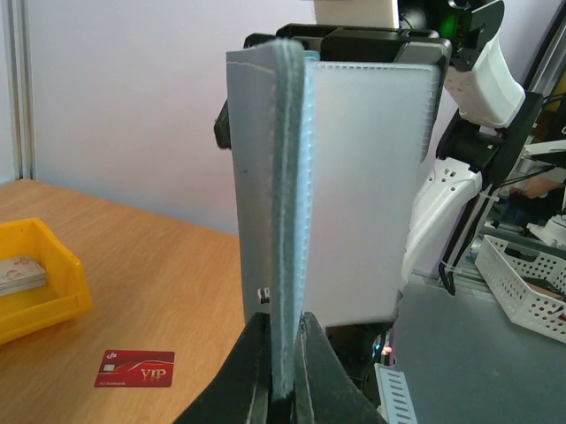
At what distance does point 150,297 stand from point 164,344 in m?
0.098

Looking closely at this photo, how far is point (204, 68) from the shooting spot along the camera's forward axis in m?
0.685

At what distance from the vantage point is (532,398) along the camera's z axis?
527 mm

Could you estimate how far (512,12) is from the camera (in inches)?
23.87

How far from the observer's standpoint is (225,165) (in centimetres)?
75.0

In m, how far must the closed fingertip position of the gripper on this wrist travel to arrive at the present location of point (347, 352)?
0.440

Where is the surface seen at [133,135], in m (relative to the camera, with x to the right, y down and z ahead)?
(-0.318, -0.161, 0.751)

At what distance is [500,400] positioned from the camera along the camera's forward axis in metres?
0.509

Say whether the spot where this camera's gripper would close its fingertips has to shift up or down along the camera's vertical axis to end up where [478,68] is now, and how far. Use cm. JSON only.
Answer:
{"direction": "up", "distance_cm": 17.0}

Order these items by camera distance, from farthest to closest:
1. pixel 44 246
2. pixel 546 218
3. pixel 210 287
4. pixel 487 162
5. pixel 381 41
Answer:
pixel 546 218 > pixel 210 287 > pixel 44 246 > pixel 487 162 > pixel 381 41

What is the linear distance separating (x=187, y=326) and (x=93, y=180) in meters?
0.484

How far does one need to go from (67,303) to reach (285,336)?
471 mm

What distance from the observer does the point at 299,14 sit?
2.076 ft

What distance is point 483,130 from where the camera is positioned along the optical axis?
48.0 centimetres

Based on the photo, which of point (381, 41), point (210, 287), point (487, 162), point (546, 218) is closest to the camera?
point (381, 41)

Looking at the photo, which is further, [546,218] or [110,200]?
[546,218]

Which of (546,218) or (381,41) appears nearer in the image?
(381,41)

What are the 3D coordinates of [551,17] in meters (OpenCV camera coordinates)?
(0.474, -0.337, 0.603)

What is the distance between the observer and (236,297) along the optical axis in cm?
58.8

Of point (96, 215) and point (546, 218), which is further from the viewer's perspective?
point (546, 218)

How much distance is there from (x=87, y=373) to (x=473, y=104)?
0.555 metres

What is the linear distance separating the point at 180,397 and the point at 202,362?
0.181ft

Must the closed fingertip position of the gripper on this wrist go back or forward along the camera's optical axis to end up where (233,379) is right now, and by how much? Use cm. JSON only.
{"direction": "back", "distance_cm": 3.5}

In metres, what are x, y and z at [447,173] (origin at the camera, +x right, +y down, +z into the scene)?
(0.233, -0.050, 0.480)

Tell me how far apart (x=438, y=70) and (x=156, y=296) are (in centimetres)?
50.8

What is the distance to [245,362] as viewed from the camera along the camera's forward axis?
66 millimetres

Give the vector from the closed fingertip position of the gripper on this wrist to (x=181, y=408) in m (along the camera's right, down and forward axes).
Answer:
(-0.112, 0.192, 0.294)
